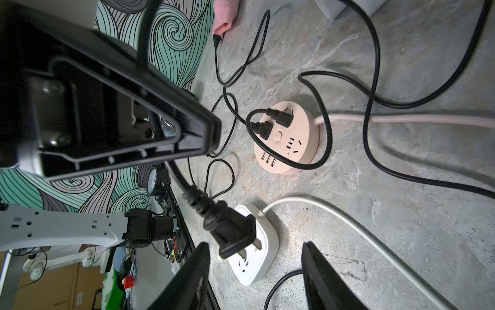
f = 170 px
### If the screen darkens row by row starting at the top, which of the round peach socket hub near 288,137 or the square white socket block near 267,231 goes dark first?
the round peach socket hub

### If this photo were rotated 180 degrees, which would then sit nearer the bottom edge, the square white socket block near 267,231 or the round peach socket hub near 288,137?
the round peach socket hub

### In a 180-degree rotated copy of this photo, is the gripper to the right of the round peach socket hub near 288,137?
yes

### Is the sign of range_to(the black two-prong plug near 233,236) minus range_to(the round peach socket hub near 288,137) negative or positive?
negative

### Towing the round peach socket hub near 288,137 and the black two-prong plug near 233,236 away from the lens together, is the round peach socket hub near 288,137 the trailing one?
no

